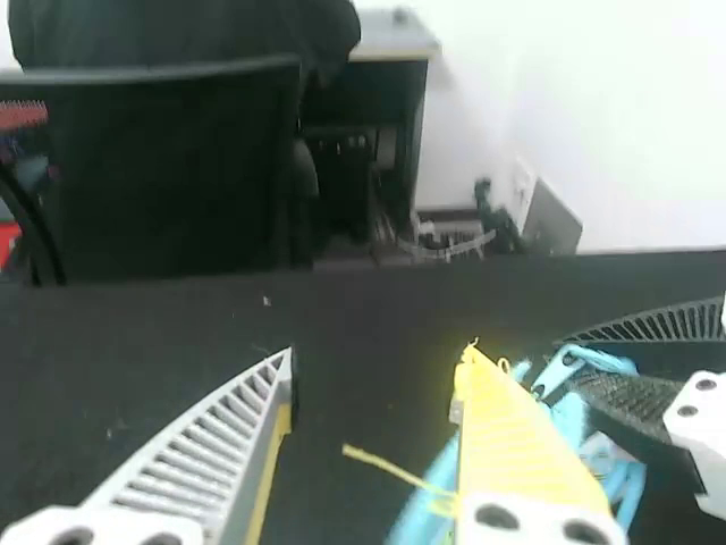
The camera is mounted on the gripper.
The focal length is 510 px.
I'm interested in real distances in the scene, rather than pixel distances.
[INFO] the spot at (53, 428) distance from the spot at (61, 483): 0.057 metres
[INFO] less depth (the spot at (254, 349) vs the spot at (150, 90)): the spot at (254, 349)
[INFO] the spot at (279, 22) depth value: 0.694 metres
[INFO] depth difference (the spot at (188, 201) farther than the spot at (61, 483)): 0.373 metres
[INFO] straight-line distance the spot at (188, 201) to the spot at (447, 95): 1.000 metres
